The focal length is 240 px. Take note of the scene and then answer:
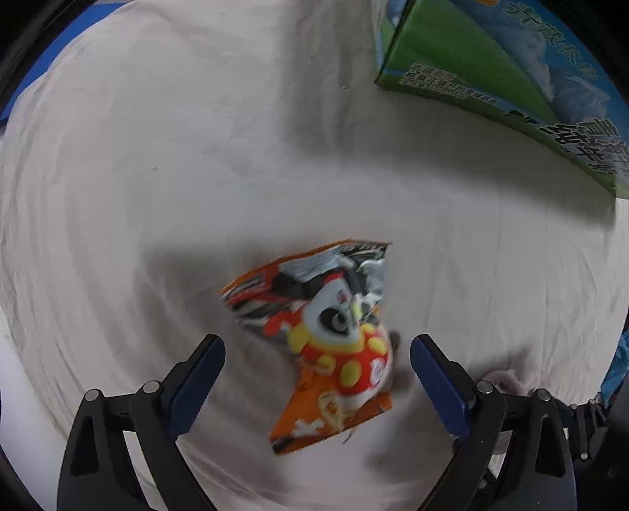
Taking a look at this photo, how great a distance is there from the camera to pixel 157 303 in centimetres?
11.3

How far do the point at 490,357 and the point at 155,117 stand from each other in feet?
0.838

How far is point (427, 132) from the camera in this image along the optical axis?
9.9cm

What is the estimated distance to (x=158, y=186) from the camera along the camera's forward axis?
0.106 m

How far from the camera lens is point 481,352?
117mm

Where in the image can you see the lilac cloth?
(507, 379)

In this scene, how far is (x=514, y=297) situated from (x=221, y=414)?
0.640 feet

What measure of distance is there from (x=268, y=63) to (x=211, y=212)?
8.7cm

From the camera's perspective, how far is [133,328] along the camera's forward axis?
11.5 centimetres

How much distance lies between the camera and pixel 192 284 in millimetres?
112

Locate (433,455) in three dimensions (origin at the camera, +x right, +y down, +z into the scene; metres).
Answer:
(0.088, 0.150, 0.128)

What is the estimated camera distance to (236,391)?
0.392 feet

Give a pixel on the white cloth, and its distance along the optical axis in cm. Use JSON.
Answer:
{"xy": [157, 177], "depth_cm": 10.5}

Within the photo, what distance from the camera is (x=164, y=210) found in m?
0.108

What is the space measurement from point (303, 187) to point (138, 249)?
0.100 metres

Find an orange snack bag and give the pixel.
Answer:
(326, 346)

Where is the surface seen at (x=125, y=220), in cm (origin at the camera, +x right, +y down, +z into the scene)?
(-11.5, -2.5, 10.7)
